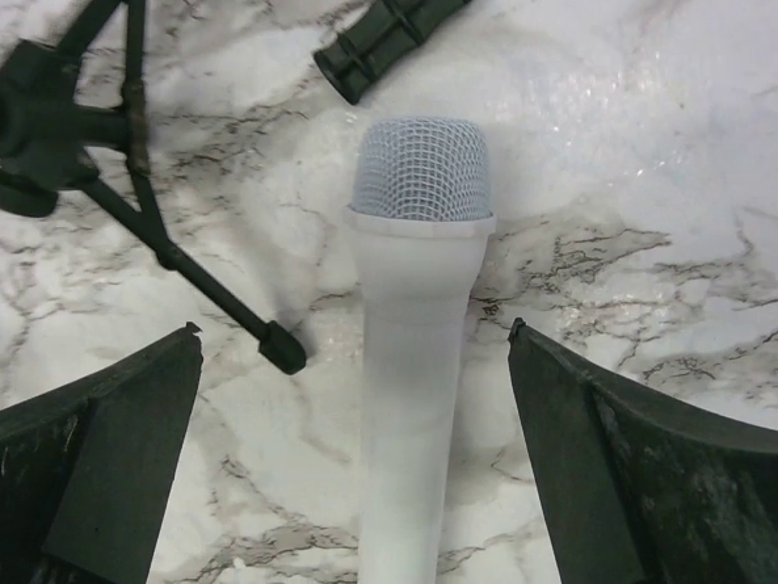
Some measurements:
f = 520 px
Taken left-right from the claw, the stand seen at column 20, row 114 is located 9 cm to the left.
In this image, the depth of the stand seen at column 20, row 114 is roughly 14 cm.
